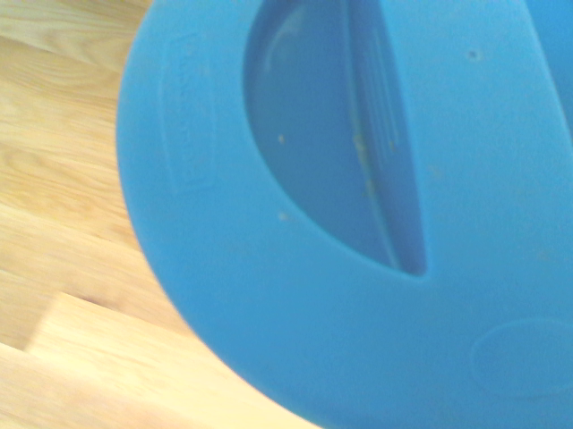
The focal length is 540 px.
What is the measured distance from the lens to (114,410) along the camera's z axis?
15.69 inches

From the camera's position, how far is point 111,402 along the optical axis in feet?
1.31

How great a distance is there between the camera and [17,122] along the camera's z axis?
0.49 metres

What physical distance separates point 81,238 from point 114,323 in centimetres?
7.8

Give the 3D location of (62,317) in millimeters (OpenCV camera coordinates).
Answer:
(-174, 84, 424)

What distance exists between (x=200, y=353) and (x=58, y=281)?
5.13 inches

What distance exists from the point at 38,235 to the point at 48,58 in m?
0.17

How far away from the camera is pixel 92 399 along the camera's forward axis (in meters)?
0.40

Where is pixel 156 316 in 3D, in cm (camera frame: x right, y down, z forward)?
(-10.2, 8.4, 42.4)

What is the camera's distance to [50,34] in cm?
52.3

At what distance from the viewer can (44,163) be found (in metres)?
0.47

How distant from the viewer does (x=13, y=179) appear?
47.0cm

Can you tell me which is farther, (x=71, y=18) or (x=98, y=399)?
(x=71, y=18)

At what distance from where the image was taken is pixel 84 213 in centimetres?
45.6

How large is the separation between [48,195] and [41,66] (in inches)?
5.22
